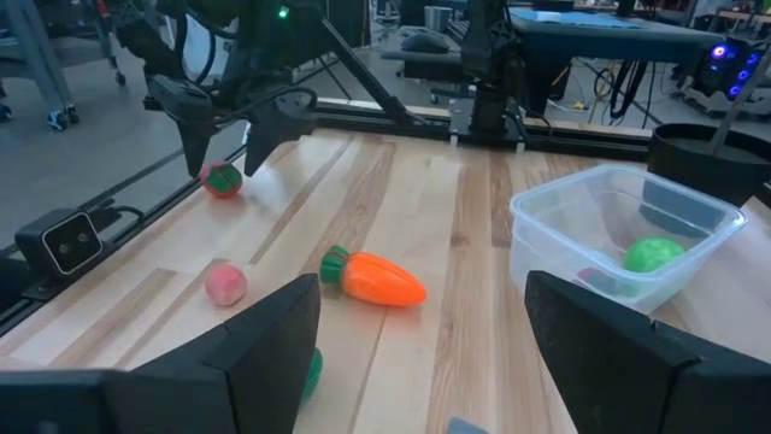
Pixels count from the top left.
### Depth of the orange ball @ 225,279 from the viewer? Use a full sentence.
Measured from the camera, the orange ball @ 225,279 is 318 millimeters away.

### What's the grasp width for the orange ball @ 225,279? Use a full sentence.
For the orange ball @ 225,279, the width is 32 millimeters.

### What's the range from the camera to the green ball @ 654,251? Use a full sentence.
Along the camera's viewing axis, the green ball @ 654,251 is 334 millimeters out.

